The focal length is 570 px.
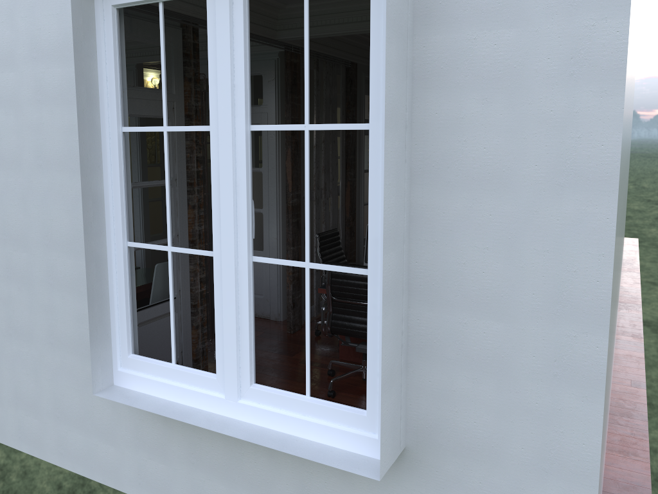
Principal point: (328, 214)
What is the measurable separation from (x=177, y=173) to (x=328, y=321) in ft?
5.17

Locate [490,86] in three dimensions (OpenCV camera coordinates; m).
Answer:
(0.56, -0.44, 1.97)

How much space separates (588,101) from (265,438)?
176cm

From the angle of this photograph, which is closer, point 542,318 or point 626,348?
point 542,318

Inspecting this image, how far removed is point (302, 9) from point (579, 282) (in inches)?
140

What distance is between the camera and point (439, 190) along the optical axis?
210 cm

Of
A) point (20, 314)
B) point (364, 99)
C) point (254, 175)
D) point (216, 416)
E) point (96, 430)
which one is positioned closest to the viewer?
point (216, 416)

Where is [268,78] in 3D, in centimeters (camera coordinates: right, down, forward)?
(-61, -138, 574)

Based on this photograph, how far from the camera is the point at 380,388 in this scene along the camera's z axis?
215 centimetres

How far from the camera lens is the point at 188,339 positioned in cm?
444

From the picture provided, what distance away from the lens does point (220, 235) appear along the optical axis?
245 centimetres

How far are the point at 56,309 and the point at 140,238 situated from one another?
34.1 inches

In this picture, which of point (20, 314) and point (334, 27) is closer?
point (20, 314)

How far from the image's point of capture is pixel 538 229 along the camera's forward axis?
1948 mm

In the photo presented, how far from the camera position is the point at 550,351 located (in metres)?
1.98

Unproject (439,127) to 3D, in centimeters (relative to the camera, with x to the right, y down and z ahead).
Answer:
(40, -32, 207)

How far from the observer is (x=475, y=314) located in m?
2.09

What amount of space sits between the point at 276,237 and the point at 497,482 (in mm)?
4046

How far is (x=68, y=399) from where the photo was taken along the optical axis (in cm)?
326

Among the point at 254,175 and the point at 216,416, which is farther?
the point at 254,175

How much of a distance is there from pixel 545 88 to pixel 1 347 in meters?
3.42

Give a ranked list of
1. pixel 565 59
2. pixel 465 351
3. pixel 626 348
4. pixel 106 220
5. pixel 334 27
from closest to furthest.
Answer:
pixel 565 59
pixel 465 351
pixel 106 220
pixel 334 27
pixel 626 348

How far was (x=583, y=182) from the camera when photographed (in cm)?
186
